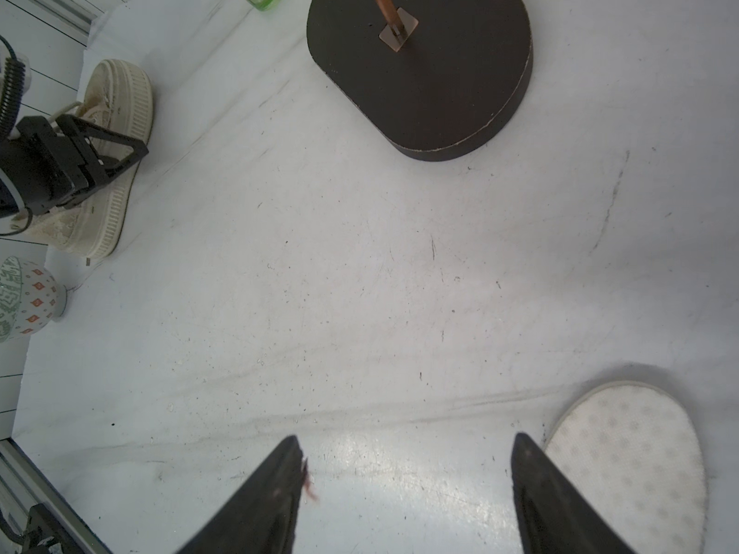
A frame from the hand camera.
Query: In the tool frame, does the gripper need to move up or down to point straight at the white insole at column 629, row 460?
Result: down
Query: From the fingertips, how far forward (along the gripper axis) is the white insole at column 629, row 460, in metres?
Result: 0.05 metres
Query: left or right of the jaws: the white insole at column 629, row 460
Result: right
